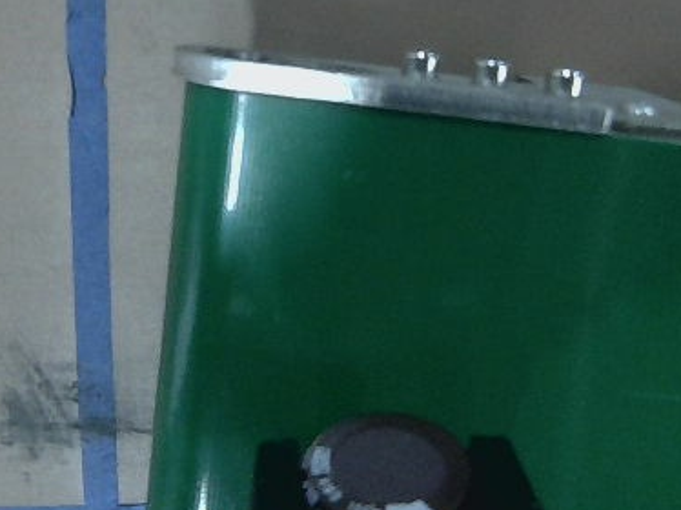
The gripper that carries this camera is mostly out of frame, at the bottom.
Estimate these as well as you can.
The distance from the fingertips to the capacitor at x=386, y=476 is 0.026 m.
